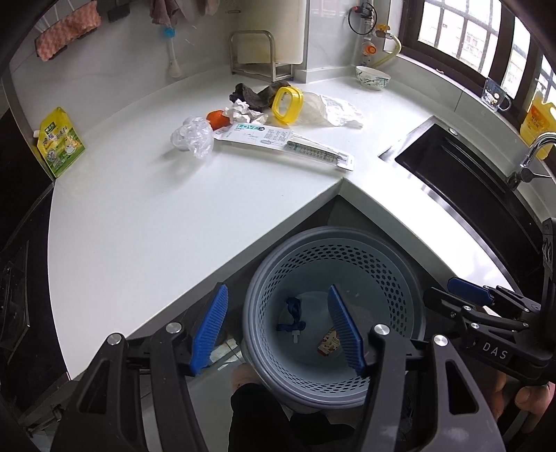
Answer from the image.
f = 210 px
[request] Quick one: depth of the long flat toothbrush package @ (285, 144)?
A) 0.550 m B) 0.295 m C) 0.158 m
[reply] B
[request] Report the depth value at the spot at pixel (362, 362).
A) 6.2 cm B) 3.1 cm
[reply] A
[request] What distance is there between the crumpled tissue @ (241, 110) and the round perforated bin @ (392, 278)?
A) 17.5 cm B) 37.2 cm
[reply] B
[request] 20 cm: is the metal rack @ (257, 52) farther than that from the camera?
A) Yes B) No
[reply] A
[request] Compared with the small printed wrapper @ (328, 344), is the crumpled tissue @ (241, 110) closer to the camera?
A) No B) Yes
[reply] B
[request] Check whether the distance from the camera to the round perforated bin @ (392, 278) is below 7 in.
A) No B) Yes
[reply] A
